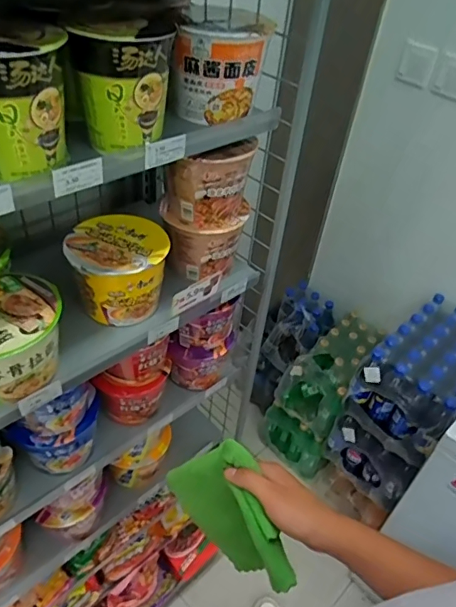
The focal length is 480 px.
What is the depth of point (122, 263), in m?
0.631
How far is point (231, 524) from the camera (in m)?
0.540
